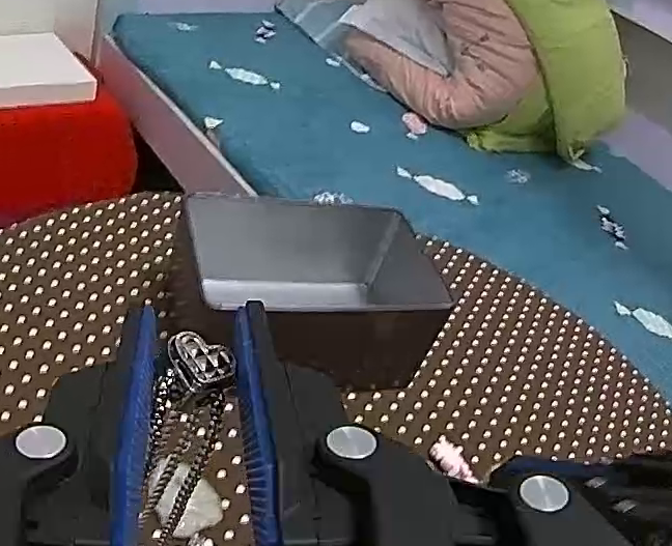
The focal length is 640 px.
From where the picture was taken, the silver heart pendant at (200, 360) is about 0.12 metres away.
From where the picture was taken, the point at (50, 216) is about 0.40 metres away.
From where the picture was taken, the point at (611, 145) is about 1.77 metres away.
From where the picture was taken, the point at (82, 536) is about 0.06 metres away.
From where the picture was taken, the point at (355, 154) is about 1.25 metres away.
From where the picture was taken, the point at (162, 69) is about 1.30 metres away.
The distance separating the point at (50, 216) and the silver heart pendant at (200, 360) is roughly 0.33 metres.
